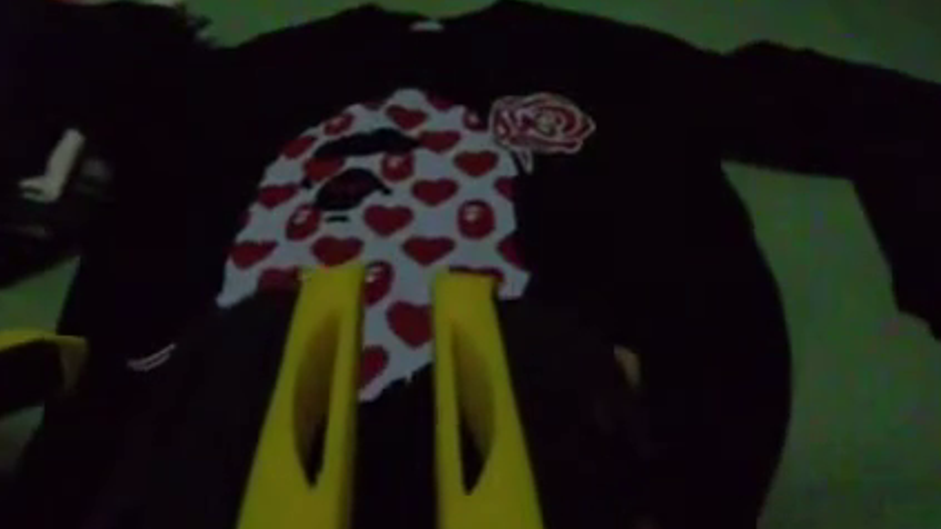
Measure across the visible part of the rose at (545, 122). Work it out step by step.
True size ~ 11.5 cm
Edges: (493, 119), (592, 126)
Size in pixels = sqrt((592 - 493)**2 + (126 - 119)**2) = 99 px
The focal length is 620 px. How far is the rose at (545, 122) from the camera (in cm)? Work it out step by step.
Depth = focal length * true size / size in pixels = 620 * 11.5 / 99 = 72.0 cm
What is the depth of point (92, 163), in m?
0.651
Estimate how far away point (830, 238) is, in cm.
51.4
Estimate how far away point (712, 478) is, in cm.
39.7
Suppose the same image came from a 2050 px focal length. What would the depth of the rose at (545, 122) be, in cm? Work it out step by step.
Depth = focal length * true size / size in pixels = 2050 * 11.5 / 99 = 238.1 cm
